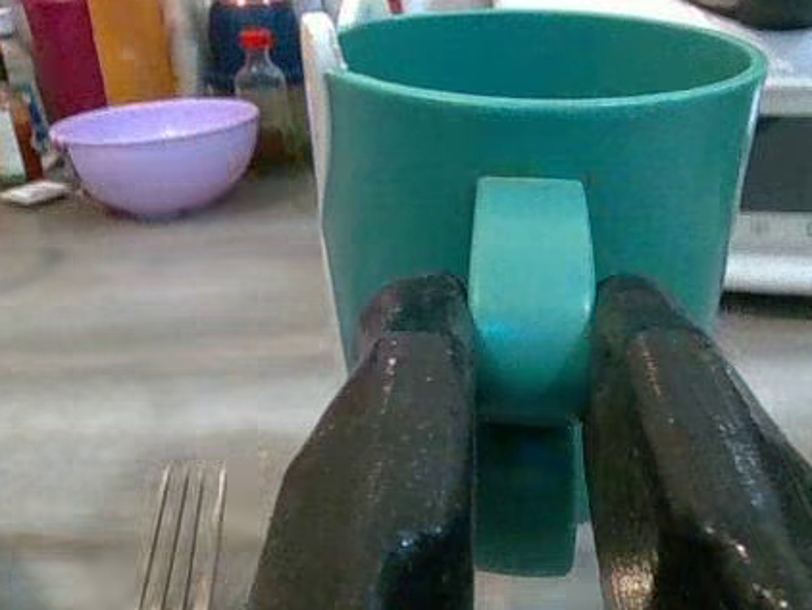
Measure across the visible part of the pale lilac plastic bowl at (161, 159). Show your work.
True size: about 11.6 cm
Edges: (76, 169), (253, 149)
Size in pixels = sqrt((253 - 76)^2 + (169 - 149)^2) = 178 px
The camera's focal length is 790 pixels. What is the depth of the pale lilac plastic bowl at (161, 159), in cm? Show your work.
Depth = focal length * true size / size in pixels = 790 * 11.6 / 178 = 51.5 cm
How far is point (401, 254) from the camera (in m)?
0.125
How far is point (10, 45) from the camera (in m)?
0.626
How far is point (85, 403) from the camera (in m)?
0.322
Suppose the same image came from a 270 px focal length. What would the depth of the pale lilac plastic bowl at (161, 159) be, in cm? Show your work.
Depth = focal length * true size / size in pixels = 270 * 11.6 / 178 = 17.6 cm
